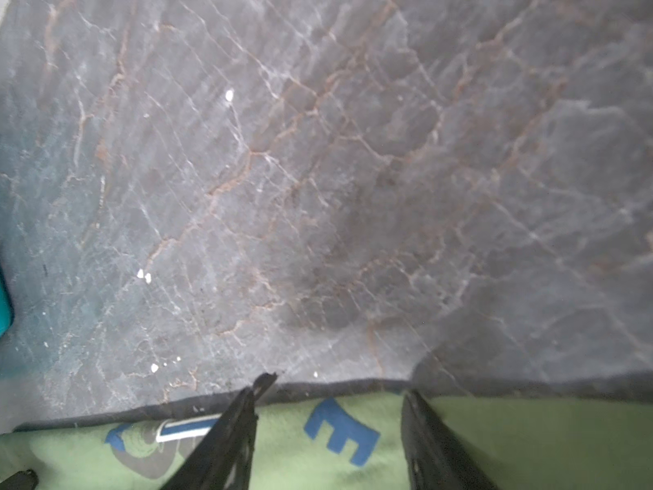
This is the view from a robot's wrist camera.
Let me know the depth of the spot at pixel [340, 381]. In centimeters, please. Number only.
10.8
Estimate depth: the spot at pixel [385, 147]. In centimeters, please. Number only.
9.1
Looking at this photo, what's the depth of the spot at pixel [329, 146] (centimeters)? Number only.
10.0
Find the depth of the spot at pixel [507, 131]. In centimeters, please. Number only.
7.5
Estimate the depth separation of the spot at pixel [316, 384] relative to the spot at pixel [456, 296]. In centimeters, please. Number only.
2.8
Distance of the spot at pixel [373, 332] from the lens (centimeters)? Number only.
10.0
